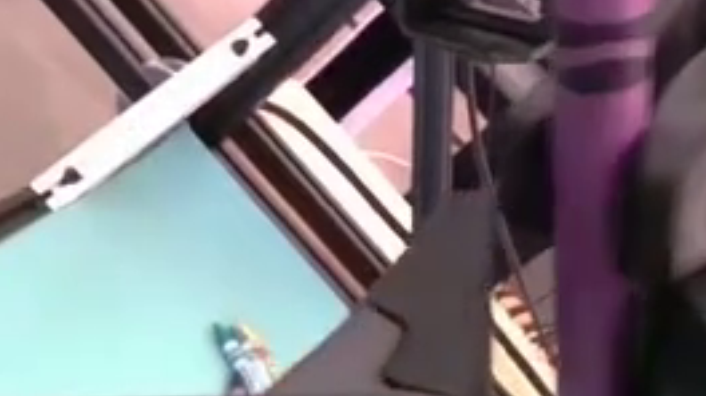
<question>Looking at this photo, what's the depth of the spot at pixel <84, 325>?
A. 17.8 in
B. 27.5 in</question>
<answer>A</answer>
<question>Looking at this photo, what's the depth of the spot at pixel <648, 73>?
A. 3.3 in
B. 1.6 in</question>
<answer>A</answer>
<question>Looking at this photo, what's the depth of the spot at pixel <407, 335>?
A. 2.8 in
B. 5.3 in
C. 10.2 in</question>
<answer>A</answer>
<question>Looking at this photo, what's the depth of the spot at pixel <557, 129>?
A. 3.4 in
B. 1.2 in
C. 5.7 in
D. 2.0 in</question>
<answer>A</answer>
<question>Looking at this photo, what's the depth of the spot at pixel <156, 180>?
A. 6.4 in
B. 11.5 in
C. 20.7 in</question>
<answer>C</answer>
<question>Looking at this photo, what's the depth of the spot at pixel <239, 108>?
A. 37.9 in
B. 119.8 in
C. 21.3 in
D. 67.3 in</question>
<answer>C</answer>
